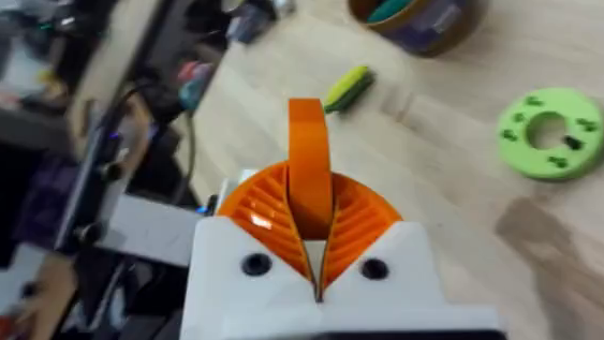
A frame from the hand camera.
Q: Depth reading at pixel [42, 301]? I need it in centimeters. Answer in a sentence.
A: In this image, the depth of pixel [42, 301] is roughly 177.3 cm.
Q: What depth would a depth sensor at the camera report for pixel [564, 45]? I need it in centimeters. Answer in a sentence.
A: Pixel [564, 45] appears at a camera distance of 38.3 cm.
Q: I'd like to know which is nearer the camera: pixel [462, 234] or pixel [362, 63]. Answer in a sentence.
A: Of pixel [462, 234] and pixel [362, 63], the lower depth value goes to pixel [462, 234].
Q: Along the viewing direction, how far away is pixel [474, 237]? I need it in centimeters. Answer in a sentence.
A: Judging by eye, pixel [474, 237] is 39.5 cm from the camera.
Q: Give the 3D distance separating pixel [462, 234] and pixel [599, 180]. I need it in centimeters. Answer in a sentence.
A: As the crow flies, pixel [462, 234] to pixel [599, 180] is 12.9 cm.
Q: From the camera's viewpoint, is pixel [599, 180] closer in than pixel [12, 42]?
A: Yep
Q: Can you measure pixel [42, 301] to pixel [362, 63]? I need it in centimeters. Answer in a sentence.
A: Measured in 3D, the distance from pixel [42, 301] to pixel [362, 63] is 186.6 cm.
Q: What's the distance between pixel [564, 45] and pixel [12, 42]? I need it in centimeters. Tell me briefly.
A: Straight-line distance, pixel [564, 45] to pixel [12, 42]: 379.4 cm.
